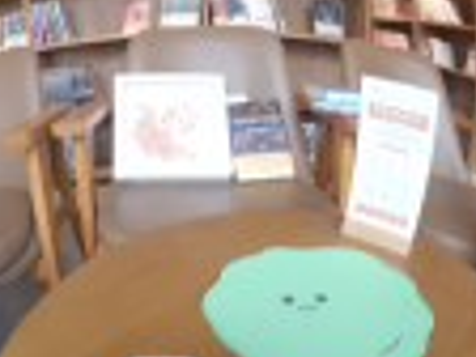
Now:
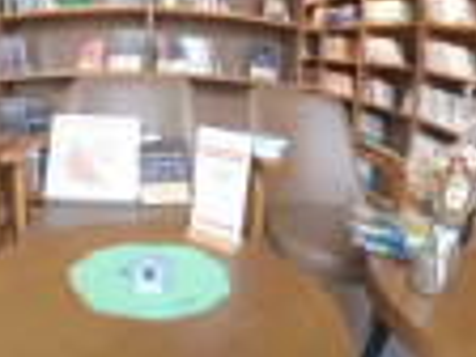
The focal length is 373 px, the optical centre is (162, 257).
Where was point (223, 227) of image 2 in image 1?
[392, 218]
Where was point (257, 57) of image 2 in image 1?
[320, 12]
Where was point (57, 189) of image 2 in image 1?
[128, 166]
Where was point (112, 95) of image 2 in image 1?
[183, 50]
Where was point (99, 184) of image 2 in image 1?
[181, 158]
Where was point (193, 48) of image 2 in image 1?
[252, 3]
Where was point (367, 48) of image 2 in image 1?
[421, 6]
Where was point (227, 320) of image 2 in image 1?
out of view
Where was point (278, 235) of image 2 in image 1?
hidden
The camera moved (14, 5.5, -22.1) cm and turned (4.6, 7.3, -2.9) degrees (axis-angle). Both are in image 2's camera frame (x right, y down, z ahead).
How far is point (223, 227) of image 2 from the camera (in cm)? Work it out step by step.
Same point in image 1: (392, 218)
Lens distortion: too large to triangulate
Estimated depth ≈ 68.6 cm
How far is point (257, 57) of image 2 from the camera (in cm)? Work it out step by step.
Same point in image 1: (320, 12)
Lens distortion: too large to triangulate
Estimated depth ≈ 199.1 cm
